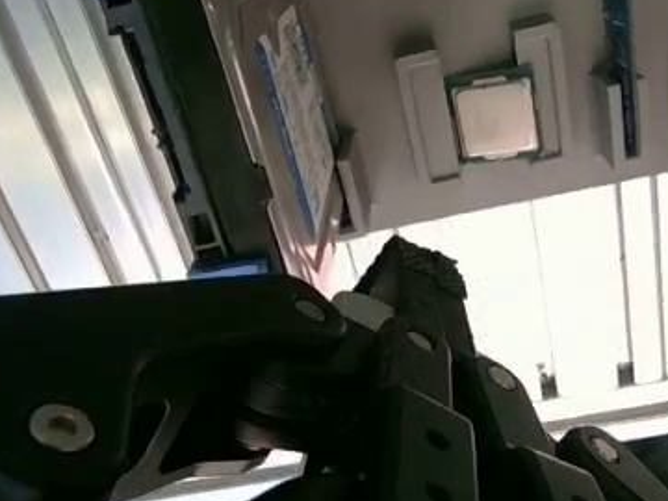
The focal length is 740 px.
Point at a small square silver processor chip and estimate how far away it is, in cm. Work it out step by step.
Pixel: (494, 108)
Edges: (490, 78), (501, 157)
Apparent size = sqrt((501 - 490)^2 + (157 - 78)^2) = 80 px
Actual size ≈ 3.2 cm
Distance = focal length * actual size / apparent size = 740 * 3.2 / 80 = 29.6 cm
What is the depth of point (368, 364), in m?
0.121
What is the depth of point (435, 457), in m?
0.093
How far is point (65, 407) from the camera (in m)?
0.078
